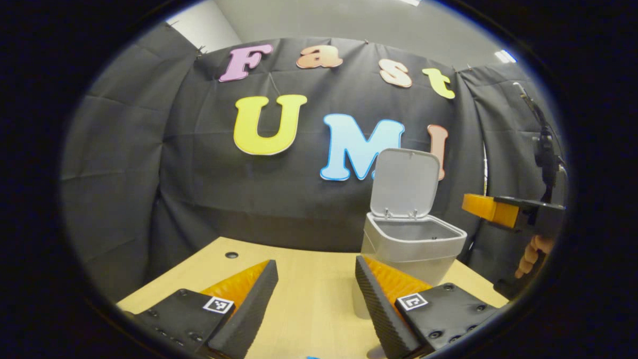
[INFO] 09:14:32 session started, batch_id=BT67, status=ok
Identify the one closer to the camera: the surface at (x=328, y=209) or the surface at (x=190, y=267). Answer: The surface at (x=190, y=267)
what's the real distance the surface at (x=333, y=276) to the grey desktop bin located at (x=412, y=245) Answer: ~417 millimetres
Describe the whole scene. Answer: A two-fingered gripper with orange and black fingers reaches over a light wooden table, where a grey bin stands with its lid open. Behind it, colourful letters spelling "Fast UMI" hang on a black cloth backdrop. Part of another orange and black gripper and a hand are visible at the right.
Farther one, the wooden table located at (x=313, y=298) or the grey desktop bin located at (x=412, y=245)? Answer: The wooden table
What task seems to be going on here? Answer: Possibly putting something into the open bin
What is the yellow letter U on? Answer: The yellow letter U is on the black cloth backdrop.
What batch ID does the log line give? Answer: BT67
